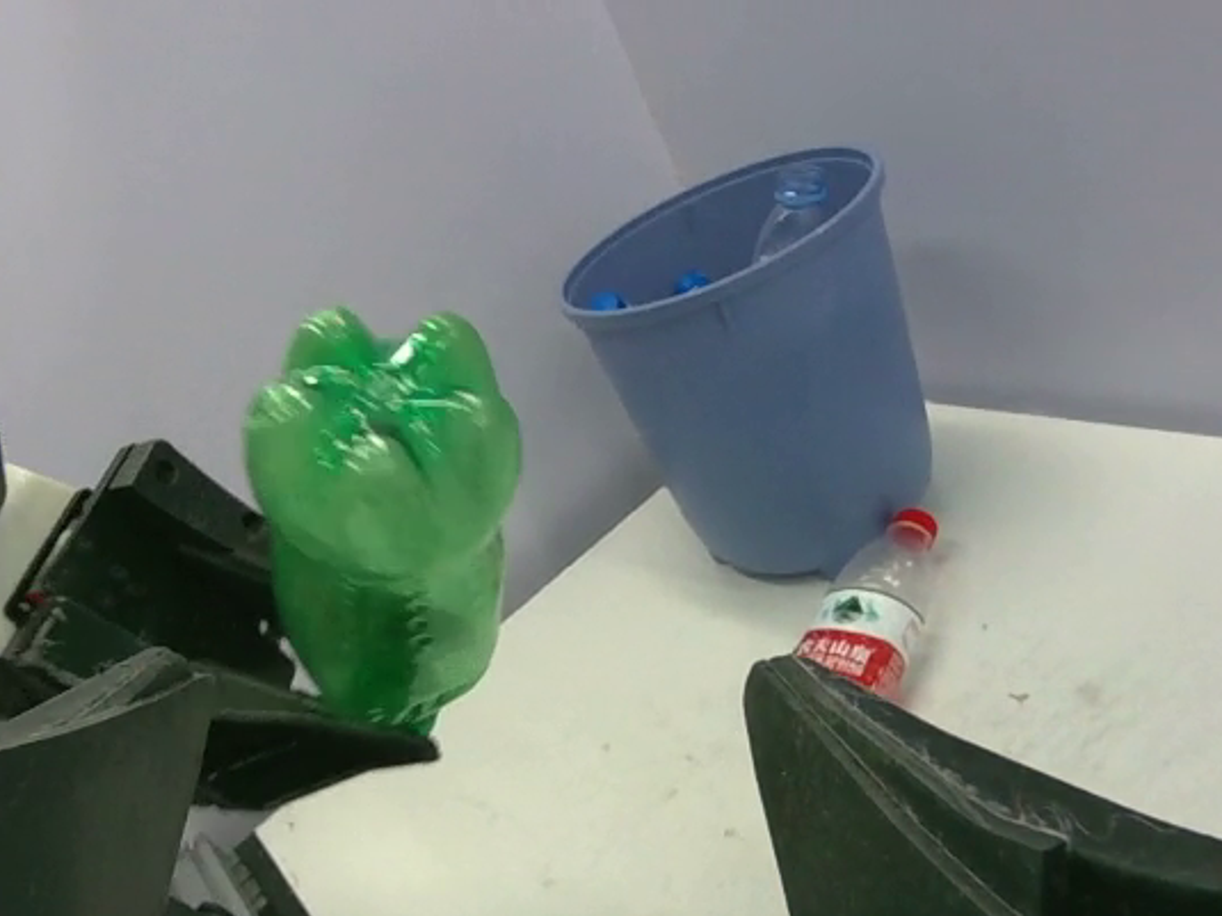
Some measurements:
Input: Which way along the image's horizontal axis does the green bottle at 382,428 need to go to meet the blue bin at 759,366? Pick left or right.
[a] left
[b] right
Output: b
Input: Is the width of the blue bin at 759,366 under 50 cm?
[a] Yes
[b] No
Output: a
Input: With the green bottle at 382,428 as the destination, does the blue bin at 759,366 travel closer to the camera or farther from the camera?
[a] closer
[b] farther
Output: a
